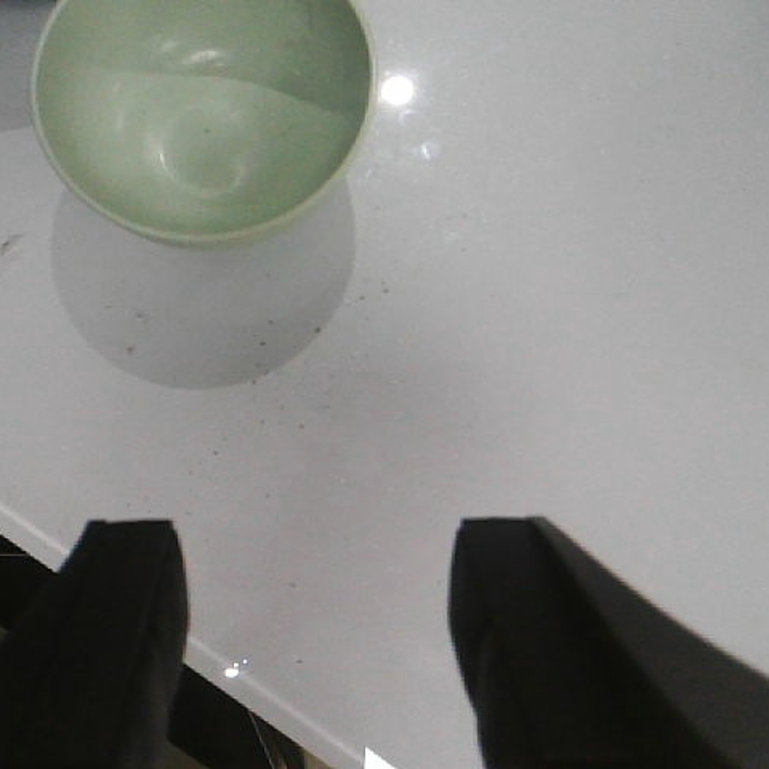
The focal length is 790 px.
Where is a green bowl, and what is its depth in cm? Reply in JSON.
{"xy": [199, 119], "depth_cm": 35.4}
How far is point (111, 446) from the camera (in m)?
0.338
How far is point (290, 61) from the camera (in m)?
0.350
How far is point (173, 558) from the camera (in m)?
0.107
